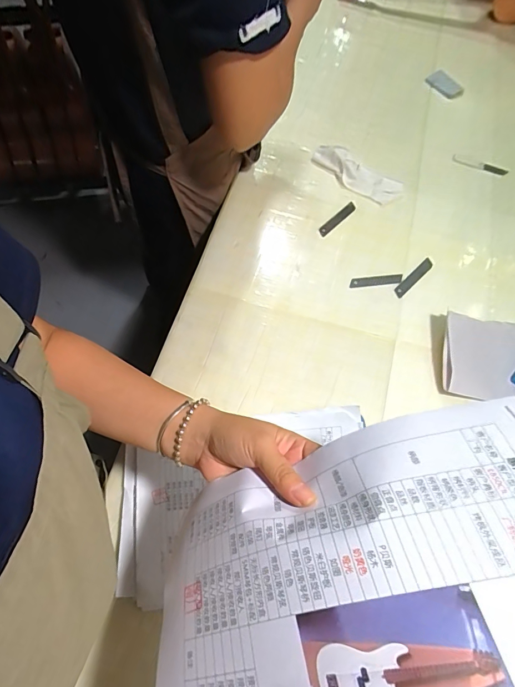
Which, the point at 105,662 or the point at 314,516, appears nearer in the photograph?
the point at 314,516

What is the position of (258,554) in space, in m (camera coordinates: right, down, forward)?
(0.000, 0.138, 0.235)

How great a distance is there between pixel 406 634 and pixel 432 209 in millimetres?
713

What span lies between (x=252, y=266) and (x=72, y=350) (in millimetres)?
381

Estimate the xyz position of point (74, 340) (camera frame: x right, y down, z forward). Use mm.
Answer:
(-175, 0, 353)

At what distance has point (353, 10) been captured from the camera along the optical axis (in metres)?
1.164

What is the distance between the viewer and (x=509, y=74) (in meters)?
0.964

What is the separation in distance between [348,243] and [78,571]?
0.626 m

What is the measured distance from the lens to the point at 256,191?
2.490 ft

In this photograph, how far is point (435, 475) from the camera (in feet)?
0.801

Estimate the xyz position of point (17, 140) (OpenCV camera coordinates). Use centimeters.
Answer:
(-90.9, -73.8, 148.9)

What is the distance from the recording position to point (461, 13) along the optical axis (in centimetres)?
109.5

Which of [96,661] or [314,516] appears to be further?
[96,661]

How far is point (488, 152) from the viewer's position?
2.739 ft

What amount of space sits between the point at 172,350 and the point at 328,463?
345 millimetres

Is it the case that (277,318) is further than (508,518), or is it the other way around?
(277,318)

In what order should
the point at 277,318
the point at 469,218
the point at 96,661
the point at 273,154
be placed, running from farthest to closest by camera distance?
the point at 273,154 > the point at 469,218 > the point at 277,318 > the point at 96,661

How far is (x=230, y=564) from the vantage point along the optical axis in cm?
24.2

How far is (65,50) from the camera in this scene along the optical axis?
58.77 inches

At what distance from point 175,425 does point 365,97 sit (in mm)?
934

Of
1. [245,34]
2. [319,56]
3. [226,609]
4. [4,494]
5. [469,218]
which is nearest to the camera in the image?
[4,494]

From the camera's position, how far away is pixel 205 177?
704 mm

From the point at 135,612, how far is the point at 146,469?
0.530 ft
